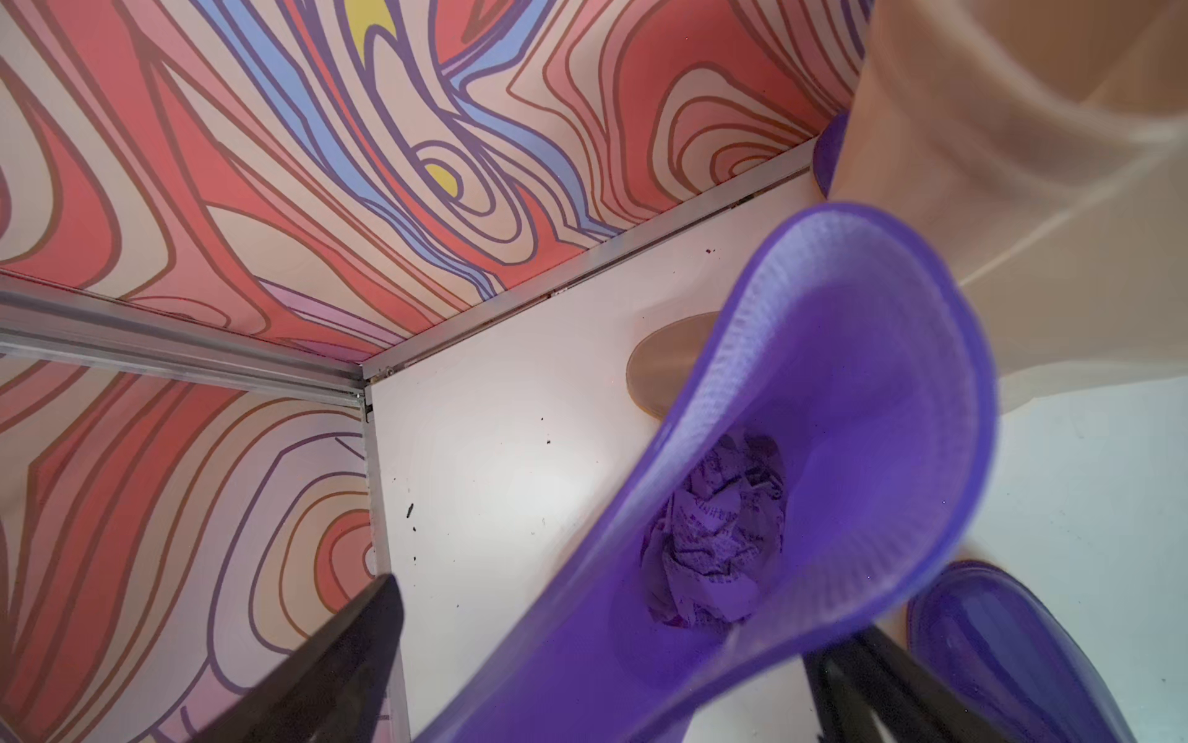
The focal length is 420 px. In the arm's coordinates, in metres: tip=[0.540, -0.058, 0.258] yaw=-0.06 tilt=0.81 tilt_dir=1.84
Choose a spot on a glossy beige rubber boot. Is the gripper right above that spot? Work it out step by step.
Glossy beige rubber boot: pixel (666, 354)
Where the gripper would land: (700, 527)
Gap right in the image ≈ -0.011 m
Gap up in the image ≈ 0.114 m
Image right, in the arm's axes = (cos(yaw), sin(yaw)) = (cos(-0.06), sin(-0.06)) = (0.998, -0.060)
Image up, in the arm's axes = (-sin(yaw), cos(yaw)) = (0.060, 0.998)
Move = gap right · image right + gap up · image up = -0.011 · (0.998, -0.060) + 0.114 · (0.060, 0.998) = (-0.004, 0.114) m
Goal = tip + move = (0.540, -0.058) + (-0.004, 0.114) = (0.536, 0.056) m
Length of the move = √((-0.004)² + 0.114²) = 0.114 m
Lined up (within 0.02 m)? 0.114 ≥ 0.02, so no
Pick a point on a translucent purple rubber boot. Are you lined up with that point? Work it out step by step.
Translucent purple rubber boot: pixel (987, 638)
Where the gripper would land: (700, 527)
Gap right in the image ≈ 0.149 m
Gap up in the image ≈ -0.047 m
Image right, in the arm's axes = (cos(yaw), sin(yaw)) = (cos(-0.06), sin(-0.06)) = (0.998, -0.060)
Image up, in the arm's axes = (-sin(yaw), cos(yaw)) = (0.060, 0.998)
Move = gap right · image right + gap up · image up = 0.149 · (0.998, -0.060) + (-0.047) · (0.060, 0.998) = (0.146, -0.056) m
Goal = tip + move = (0.540, -0.058) + (0.146, -0.056) = (0.686, -0.114) m
Length of the move = √(0.146² + (-0.056)²) = 0.156 m
Lined up (within 0.02 m)? 0.156 ≥ 0.02, so no
